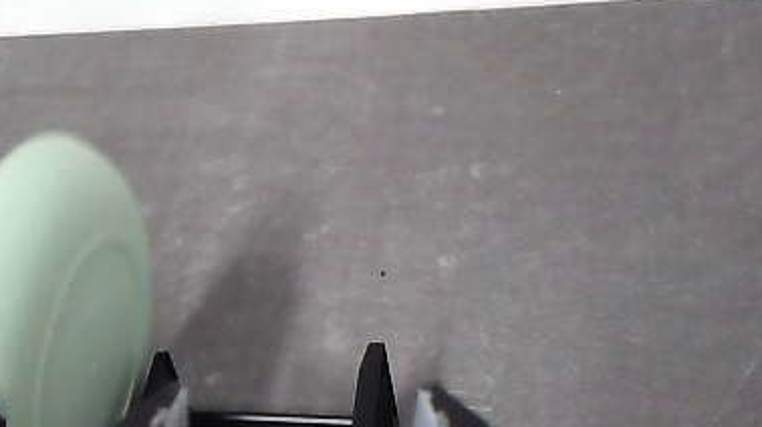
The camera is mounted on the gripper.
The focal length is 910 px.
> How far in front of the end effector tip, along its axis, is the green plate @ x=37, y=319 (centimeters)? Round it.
19
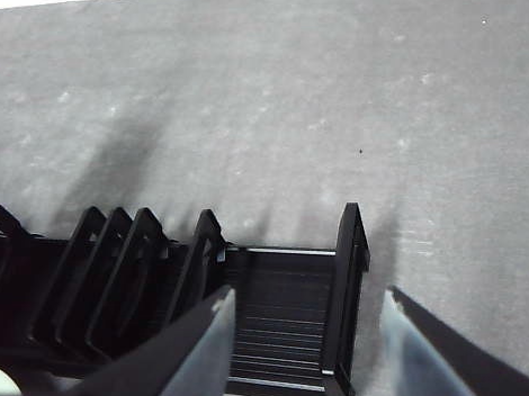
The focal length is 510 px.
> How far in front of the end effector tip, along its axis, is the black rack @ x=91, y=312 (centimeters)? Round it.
19
